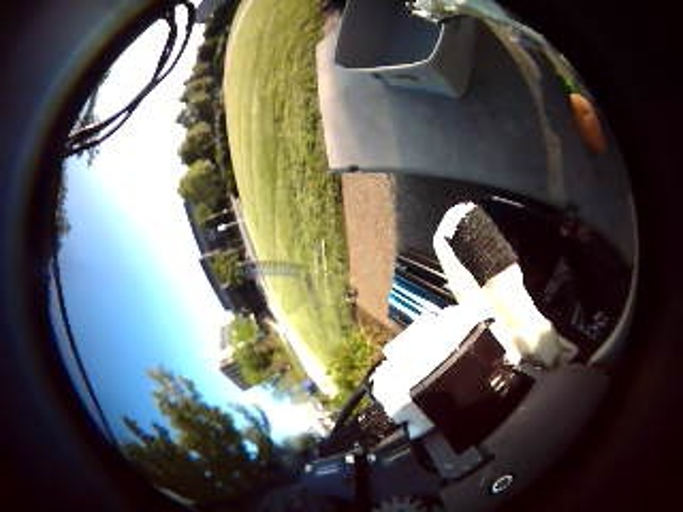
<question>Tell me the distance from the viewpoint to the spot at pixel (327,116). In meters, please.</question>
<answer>0.503 m from the camera.</answer>
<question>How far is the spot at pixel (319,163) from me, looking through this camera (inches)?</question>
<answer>Looks like 60.4 in.</answer>
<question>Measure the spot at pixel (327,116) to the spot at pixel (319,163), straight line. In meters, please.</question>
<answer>1.117 m</answer>
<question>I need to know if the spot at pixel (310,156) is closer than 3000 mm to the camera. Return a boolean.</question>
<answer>True</answer>
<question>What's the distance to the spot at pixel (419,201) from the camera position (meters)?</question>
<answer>The spot at pixel (419,201) sits about 0.906 m away.</answer>
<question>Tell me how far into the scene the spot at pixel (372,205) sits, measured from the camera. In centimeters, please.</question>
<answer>The depth is 124.0 cm.</answer>
